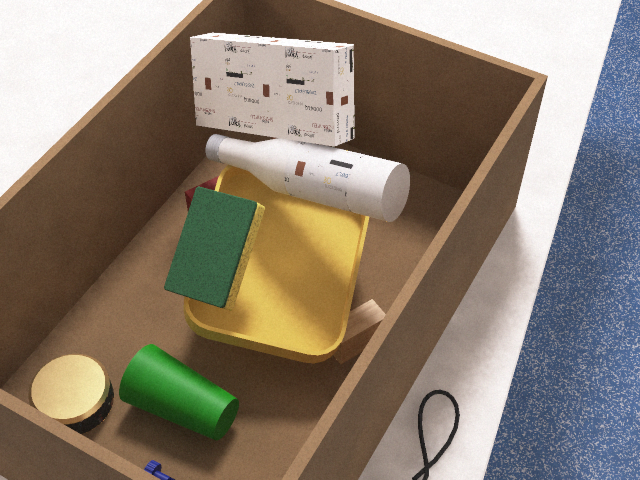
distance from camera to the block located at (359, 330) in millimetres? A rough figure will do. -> Roughly 1034 millimetres.
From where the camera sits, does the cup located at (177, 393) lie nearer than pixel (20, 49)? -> Yes.
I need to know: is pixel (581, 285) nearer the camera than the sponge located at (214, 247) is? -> No.
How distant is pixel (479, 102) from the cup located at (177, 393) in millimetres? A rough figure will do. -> Roughly 473 millimetres.
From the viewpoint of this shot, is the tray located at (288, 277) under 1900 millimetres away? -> Yes.
